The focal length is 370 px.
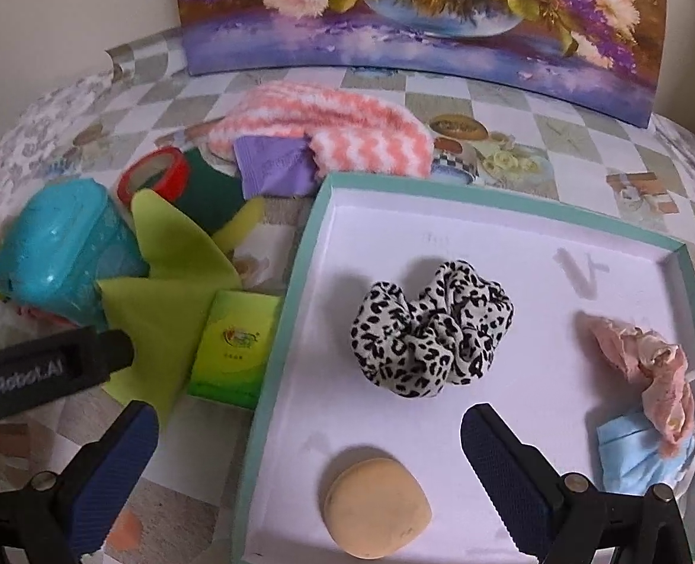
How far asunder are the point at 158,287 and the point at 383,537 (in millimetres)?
177

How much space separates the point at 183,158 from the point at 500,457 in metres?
0.256

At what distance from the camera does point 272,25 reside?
334 mm

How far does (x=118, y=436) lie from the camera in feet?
0.238

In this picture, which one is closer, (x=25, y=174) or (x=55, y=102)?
(x=25, y=174)

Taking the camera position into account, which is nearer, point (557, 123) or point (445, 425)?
point (445, 425)

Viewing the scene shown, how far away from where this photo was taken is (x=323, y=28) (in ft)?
1.086

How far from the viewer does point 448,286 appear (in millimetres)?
188

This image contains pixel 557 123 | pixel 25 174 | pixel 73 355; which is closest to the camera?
pixel 73 355

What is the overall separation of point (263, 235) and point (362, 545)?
200 millimetres

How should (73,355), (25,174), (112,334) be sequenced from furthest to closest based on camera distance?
(25,174) → (112,334) → (73,355)

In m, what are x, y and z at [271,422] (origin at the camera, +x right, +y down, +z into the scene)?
(-0.036, 0.069, 0.166)

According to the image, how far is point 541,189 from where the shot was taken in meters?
0.258

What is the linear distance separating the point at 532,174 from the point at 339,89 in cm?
20.5

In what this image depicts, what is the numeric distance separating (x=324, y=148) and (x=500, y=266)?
134 millimetres

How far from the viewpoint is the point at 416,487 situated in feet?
0.502

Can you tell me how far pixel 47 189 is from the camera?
169 millimetres

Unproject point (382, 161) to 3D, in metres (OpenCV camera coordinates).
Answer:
(0.023, -0.074, 0.217)

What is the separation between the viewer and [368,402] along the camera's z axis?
0.603ft

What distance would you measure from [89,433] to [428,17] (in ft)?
1.556

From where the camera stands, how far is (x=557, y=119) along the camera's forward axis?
1.007 feet

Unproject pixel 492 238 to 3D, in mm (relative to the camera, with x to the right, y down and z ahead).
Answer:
(99, -30, 232)
